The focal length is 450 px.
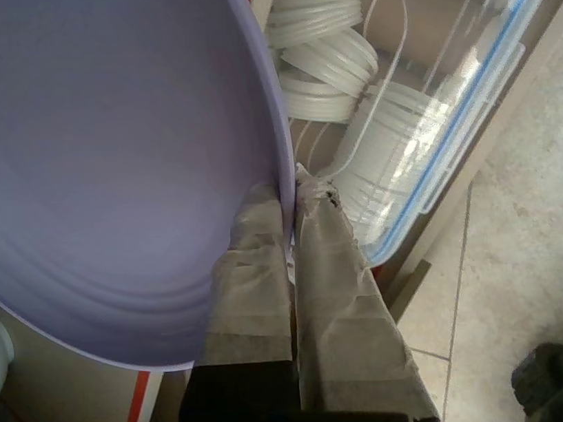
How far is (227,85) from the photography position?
148mm

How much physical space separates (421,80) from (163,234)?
0.843 ft

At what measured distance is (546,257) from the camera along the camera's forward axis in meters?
0.634

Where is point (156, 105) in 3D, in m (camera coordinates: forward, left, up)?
(0.173, 0.049, 0.042)

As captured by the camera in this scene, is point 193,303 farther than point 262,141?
Yes

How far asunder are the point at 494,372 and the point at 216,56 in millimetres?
744

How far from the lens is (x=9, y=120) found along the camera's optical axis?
203 millimetres

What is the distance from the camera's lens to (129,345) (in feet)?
0.623

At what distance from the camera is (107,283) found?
0.212 meters

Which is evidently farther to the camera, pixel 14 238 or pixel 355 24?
pixel 355 24

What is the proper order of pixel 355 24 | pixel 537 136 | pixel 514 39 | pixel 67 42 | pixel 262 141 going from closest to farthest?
pixel 262 141 < pixel 67 42 < pixel 514 39 < pixel 355 24 < pixel 537 136

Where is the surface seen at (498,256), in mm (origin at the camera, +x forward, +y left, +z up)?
(666, -313, -66)

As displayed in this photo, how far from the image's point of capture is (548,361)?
598 millimetres

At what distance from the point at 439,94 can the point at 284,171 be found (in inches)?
10.23

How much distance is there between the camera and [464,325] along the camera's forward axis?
0.724 metres

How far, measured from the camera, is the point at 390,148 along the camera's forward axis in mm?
387

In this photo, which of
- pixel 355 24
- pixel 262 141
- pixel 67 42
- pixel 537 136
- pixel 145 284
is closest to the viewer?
pixel 262 141

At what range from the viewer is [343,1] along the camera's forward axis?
395 millimetres

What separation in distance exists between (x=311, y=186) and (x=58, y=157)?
0.464ft

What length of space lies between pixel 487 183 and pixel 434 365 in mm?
328

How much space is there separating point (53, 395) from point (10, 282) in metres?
0.223

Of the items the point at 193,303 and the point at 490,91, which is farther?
the point at 490,91

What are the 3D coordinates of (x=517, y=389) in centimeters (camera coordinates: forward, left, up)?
(59.7, -30.7, -23.4)
